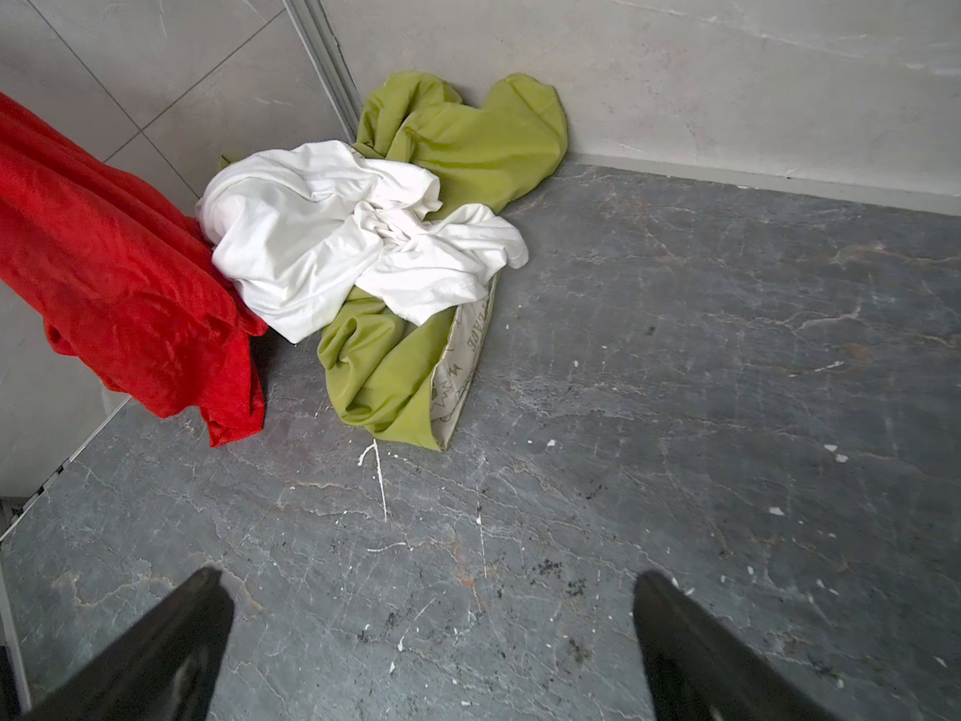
To place the red cloth near (95, 249) at the green cloth near (490, 149), the robot would have to move it horizontally to the right in the image.
The red cloth near (95, 249) is offset from the white cloth near (309, 216), in the camera's directions, by 14.4 cm left, 4.9 cm down and 8.1 cm back.
